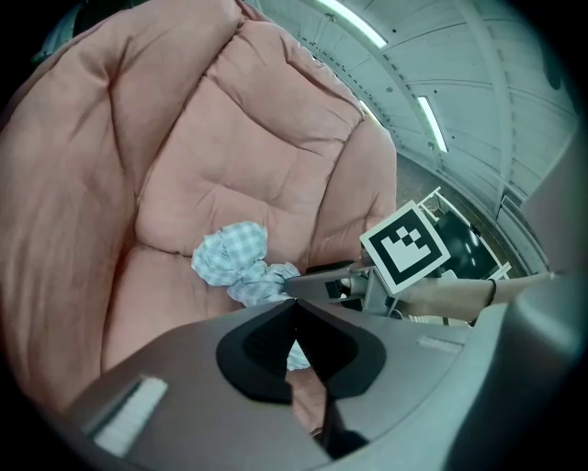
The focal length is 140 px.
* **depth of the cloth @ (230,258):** 19.8 centimetres
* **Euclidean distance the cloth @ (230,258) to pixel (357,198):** 30.4 centimetres
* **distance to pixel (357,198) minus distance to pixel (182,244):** 12.3 centimetres
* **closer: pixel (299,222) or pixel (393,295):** pixel (393,295)
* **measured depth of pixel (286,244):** 30.7 centimetres
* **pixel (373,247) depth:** 11.7 centimetres
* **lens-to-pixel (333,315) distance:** 7.7 centimetres
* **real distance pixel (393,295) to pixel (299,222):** 24.2 centimetres
